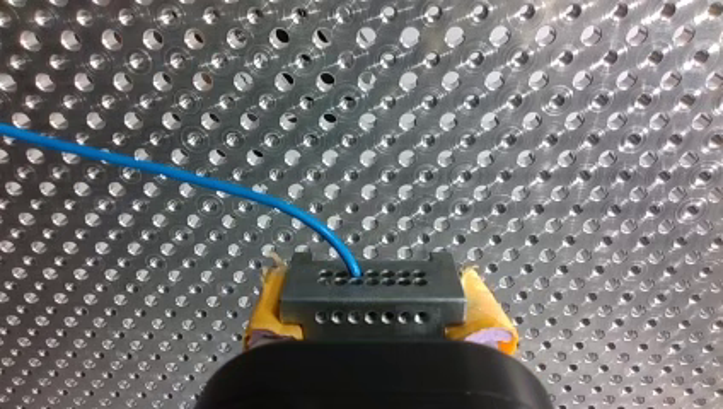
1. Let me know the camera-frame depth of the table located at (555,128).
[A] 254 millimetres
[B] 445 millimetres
A
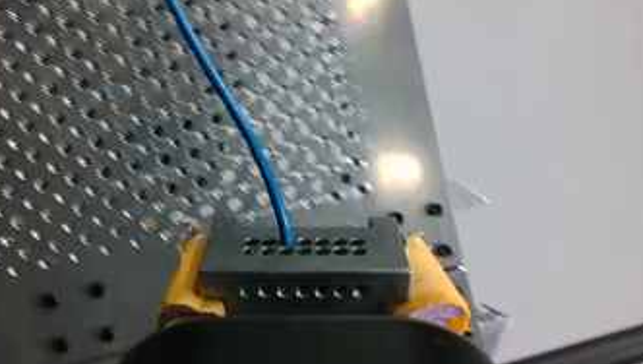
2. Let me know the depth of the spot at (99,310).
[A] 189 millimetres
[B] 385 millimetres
B
